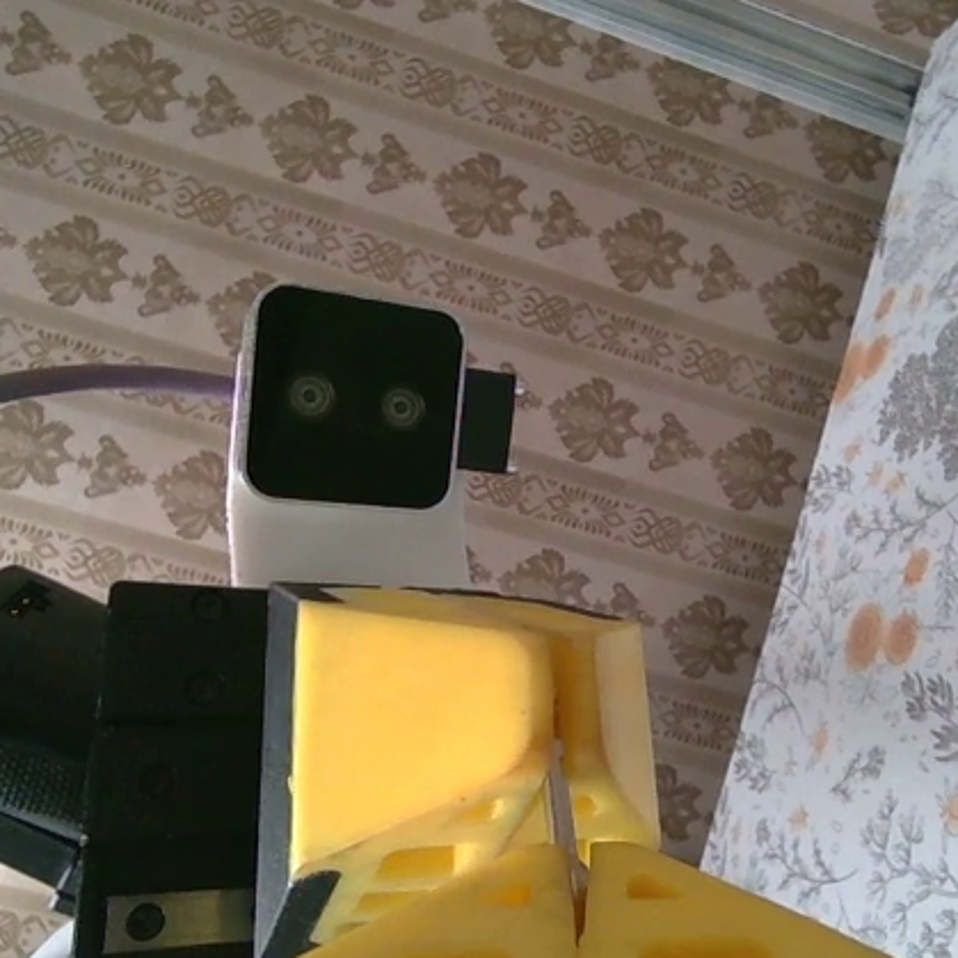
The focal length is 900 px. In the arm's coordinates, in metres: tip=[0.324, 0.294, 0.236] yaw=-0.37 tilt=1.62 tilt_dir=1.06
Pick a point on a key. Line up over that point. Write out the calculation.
Key: pixel (556, 803)
Where the gripper would land: right of the picture
Error right in the picture ≈ 0.005 m (measured in the arm's xy plane; from this camera angle, the point appears left of the landing spot)
Error up in the picture ≈ 0.005 m
Picture right, in the arm's axes = (cos(yaw), sin(yaw)) = (cos(-0.37), sin(-0.37)) = (0.932, -0.362)
Picture up, in the arm's axes = (-sin(yaw), cos(yaw)) = (0.362, 0.932)
Move = error right · picture right + error up · picture up = 0.005 · (0.932, -0.362) + 0.005 · (0.362, 0.932) = (0.006, 0.003) m
New position = tip + move = (0.324, 0.294) + (0.006, 0.003) = (0.330, 0.297) m
Distance to move = √(0.006² + 0.003²) = 0.007 m
Lined up already (within 0.02 m)? 0.007 < 0.02, so yes
